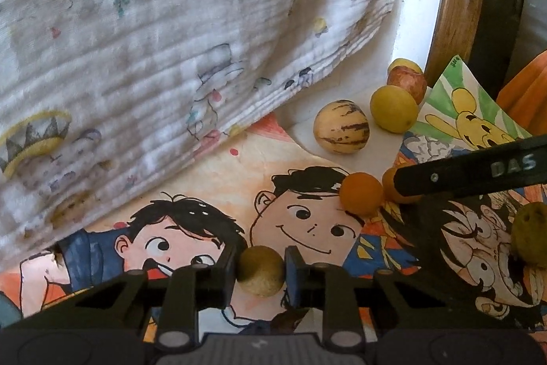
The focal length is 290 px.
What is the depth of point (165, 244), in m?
0.17
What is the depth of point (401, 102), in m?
0.30
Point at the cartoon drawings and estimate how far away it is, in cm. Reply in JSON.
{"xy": [187, 233], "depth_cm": 18.4}
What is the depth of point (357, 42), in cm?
28.5
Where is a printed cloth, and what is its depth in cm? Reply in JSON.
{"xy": [119, 47], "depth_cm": 10.6}
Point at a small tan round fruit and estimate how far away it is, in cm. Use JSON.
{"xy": [260, 271], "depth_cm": 13.5}
